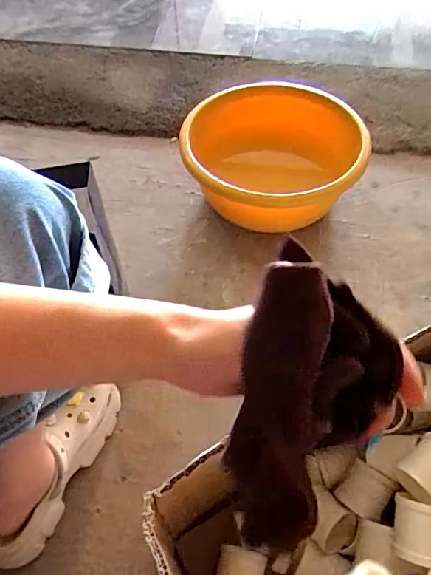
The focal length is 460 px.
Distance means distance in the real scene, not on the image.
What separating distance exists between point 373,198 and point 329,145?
0.152 m

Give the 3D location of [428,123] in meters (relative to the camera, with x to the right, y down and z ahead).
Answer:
(0.512, -0.393, 1.099)

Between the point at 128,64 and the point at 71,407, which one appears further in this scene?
the point at 128,64

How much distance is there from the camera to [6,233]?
31.0 cm

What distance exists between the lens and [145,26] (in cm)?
135.6

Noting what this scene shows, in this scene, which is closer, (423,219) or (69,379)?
(69,379)

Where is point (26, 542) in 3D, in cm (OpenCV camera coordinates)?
(-23.3, 31.6, 56.6)

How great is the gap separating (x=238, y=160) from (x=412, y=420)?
69.9 centimetres

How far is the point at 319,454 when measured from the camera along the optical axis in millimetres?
608

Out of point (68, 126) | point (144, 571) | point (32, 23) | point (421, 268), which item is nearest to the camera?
point (144, 571)

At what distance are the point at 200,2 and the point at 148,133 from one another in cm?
65.8

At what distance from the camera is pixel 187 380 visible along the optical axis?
0.830 ft

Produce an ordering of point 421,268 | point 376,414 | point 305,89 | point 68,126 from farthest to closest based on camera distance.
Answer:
point 68,126 → point 305,89 → point 421,268 → point 376,414

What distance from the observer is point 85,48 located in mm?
1293

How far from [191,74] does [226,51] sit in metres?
0.155

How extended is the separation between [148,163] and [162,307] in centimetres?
87.5

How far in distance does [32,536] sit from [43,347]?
437 mm

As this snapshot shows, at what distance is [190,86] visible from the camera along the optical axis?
47.12 inches

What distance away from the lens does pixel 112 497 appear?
639 mm

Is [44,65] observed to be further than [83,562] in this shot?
Yes

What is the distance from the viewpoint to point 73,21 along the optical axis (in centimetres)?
142.8

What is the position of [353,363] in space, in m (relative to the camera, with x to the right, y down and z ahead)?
(0.064, 0.035, 0.211)

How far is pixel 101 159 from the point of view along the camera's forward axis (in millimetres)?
1094
